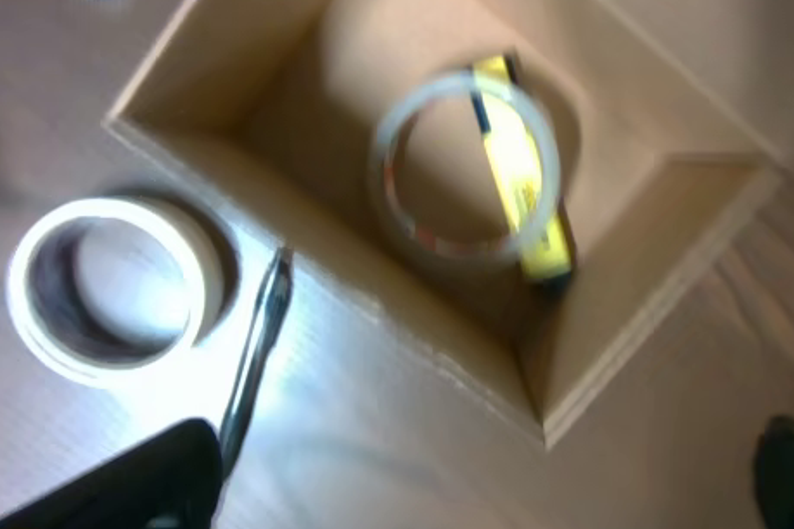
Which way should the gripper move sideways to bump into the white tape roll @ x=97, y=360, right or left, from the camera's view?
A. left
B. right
A. left
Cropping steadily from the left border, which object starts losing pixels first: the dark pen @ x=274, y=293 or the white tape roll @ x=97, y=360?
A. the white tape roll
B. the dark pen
A. the white tape roll
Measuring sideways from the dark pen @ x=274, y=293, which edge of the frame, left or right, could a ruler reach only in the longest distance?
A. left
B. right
B. right
